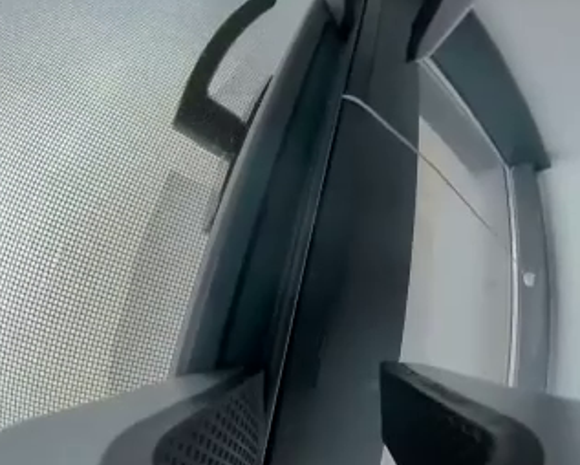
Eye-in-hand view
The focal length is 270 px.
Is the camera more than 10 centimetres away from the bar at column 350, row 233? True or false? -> True.
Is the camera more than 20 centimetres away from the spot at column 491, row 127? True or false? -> True.
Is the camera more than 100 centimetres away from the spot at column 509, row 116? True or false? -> False.
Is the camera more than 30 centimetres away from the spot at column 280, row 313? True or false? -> False.
